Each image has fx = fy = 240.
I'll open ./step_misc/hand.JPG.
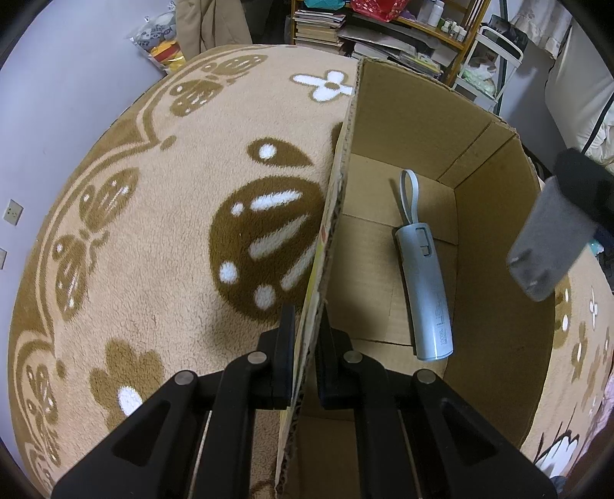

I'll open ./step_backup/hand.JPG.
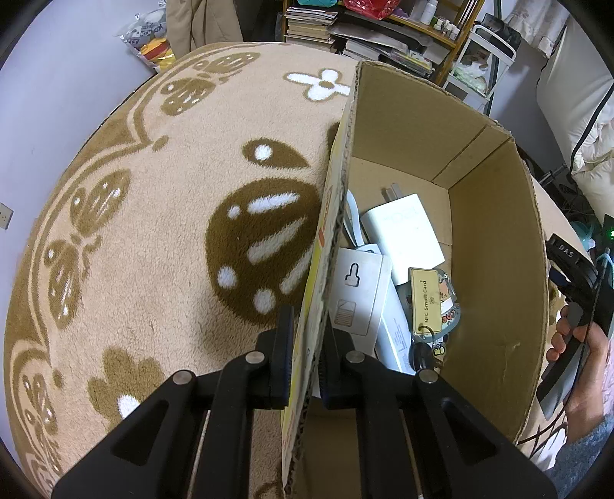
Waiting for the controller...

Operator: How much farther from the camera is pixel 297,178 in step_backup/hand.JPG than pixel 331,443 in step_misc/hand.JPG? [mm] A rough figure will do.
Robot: 68 mm
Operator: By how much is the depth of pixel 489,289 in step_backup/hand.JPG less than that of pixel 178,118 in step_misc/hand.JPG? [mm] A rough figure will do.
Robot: 97 mm
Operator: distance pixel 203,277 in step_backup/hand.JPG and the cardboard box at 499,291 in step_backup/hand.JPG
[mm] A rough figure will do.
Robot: roughly 234 mm
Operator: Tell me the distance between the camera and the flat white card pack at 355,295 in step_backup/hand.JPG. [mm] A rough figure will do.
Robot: roughly 150 mm
